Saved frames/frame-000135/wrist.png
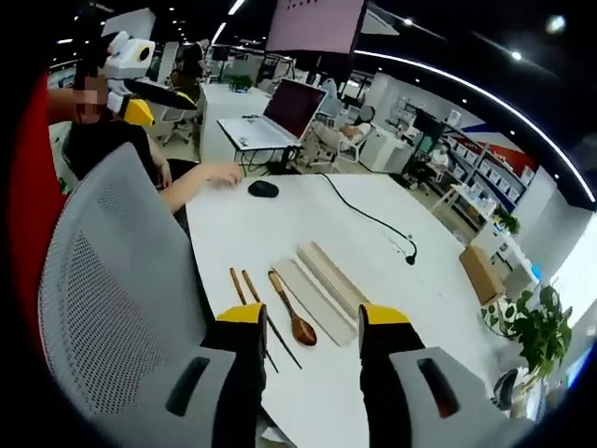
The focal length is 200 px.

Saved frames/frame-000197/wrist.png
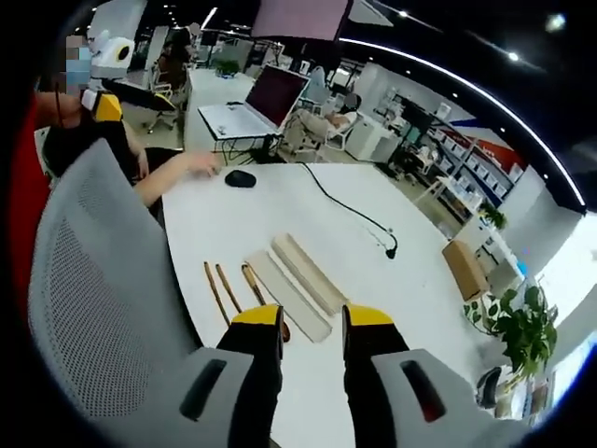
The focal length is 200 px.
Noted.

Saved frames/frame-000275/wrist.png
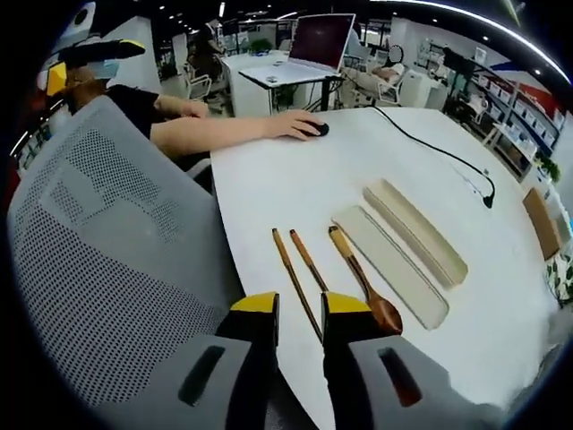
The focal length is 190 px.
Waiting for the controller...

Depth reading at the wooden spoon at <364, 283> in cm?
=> 22.2 centimeters
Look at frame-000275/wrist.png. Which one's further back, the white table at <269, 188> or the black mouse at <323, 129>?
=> The black mouse
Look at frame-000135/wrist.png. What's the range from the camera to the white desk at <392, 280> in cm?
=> 51.5 centimeters
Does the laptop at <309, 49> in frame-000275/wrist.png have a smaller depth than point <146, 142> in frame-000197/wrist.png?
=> Yep
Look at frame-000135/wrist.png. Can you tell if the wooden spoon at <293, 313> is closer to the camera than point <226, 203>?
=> Yep
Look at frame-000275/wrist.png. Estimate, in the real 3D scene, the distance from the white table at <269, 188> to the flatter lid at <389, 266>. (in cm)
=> 23.9 centimeters
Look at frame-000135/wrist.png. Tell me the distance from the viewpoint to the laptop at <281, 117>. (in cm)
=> 80.7 centimeters
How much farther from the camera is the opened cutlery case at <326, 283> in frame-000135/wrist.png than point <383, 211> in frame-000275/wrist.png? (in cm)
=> 13.8 centimeters
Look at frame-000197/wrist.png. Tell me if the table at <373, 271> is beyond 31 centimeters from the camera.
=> Yep
